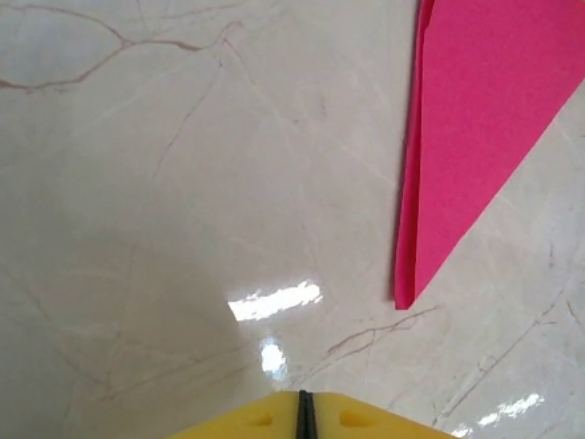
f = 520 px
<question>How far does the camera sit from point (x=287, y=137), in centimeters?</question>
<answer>9.8 cm.</answer>
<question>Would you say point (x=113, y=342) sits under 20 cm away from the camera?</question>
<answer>Yes.</answer>
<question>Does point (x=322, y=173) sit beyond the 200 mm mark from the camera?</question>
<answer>No.</answer>
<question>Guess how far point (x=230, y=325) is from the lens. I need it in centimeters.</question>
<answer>9.8 cm.</answer>
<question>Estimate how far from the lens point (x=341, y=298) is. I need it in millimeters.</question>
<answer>110 mm.</answer>
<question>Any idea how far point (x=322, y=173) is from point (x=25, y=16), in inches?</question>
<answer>2.2 in.</answer>
